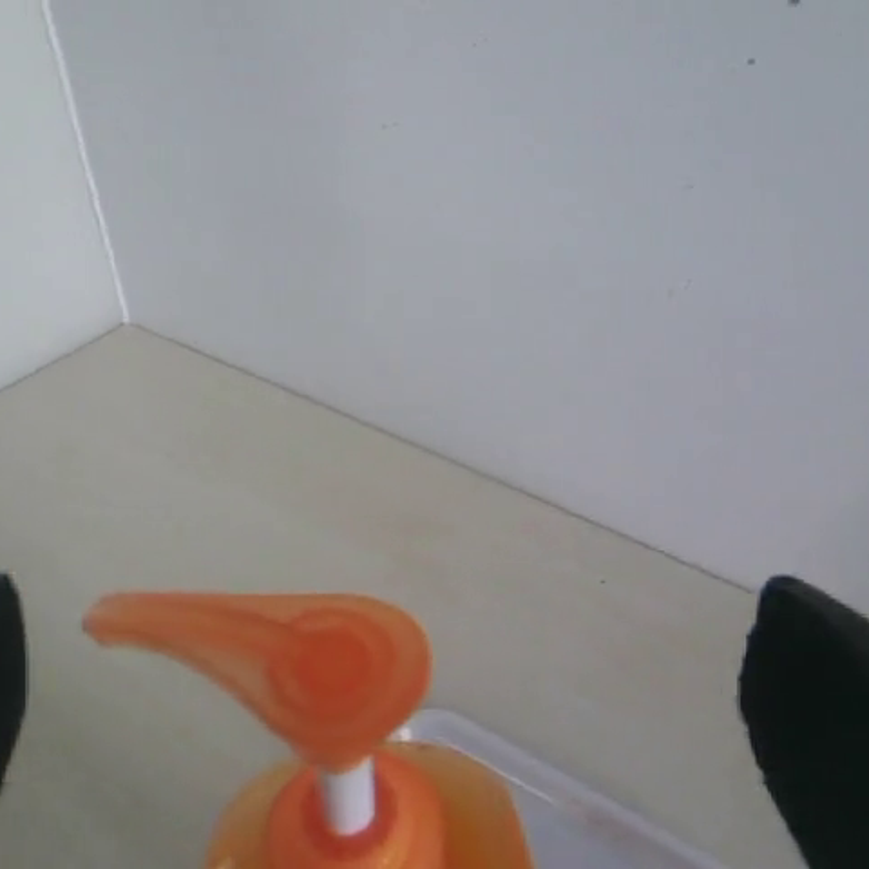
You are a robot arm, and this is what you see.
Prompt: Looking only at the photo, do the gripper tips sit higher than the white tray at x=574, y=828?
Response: yes

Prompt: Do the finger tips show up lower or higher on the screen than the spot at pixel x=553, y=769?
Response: higher

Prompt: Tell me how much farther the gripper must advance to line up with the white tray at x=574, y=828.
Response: 0.203 m

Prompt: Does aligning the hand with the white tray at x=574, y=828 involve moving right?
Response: yes

